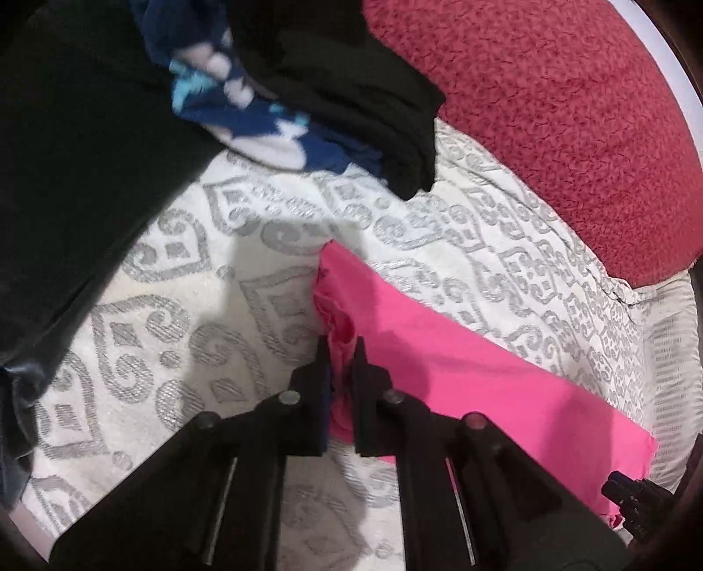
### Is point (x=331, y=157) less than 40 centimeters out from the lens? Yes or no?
yes

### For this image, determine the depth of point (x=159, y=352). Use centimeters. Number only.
12

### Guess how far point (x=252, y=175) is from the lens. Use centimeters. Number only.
20

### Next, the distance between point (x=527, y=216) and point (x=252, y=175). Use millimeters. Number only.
370

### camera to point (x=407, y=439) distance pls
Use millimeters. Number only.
62

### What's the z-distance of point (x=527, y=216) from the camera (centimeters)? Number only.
33

